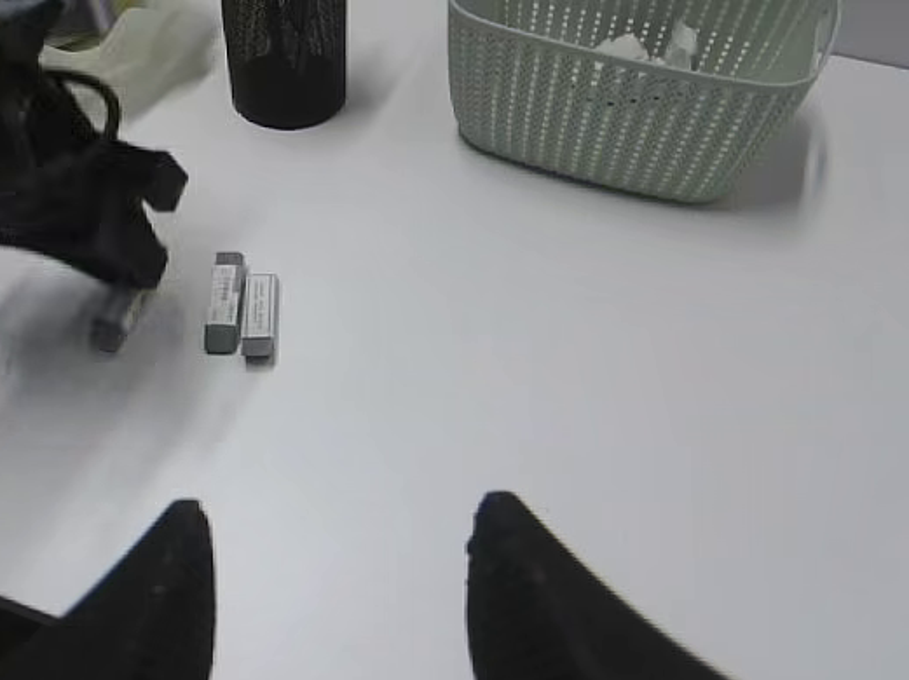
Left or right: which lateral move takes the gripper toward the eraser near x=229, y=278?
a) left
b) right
a
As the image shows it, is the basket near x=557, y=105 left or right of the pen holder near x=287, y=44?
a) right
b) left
a
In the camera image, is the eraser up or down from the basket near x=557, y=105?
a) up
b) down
b
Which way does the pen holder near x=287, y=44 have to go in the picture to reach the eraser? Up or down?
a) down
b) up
a
